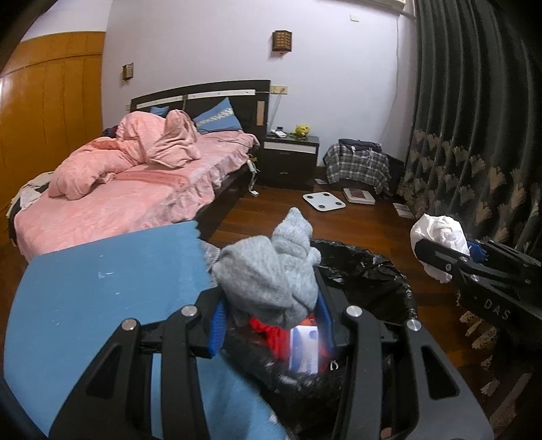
[request] Taking depth into account, what's the distance between the black-lined trash bin at (369,271) and the dark nightstand at (291,156) in m? Roughly is fine.
[reply] 1.5 metres
[request] Taking depth into account, what's the distance between the blue bench at (102,294) and the white bathroom scale at (324,201) in m? Roughly is fine.
[reply] 1.7 metres
[request] Taking depth into account, what's the distance between pixel (401,113) and the crumpled grey cloth wad at (271,274) in m? Roughly is fine.
[reply] 2.3 metres
[request] Taking depth into account, what's the distance between pixel (302,175) and pixel (255,170) in m? Roughly is fine.
[reply] 0.4 metres
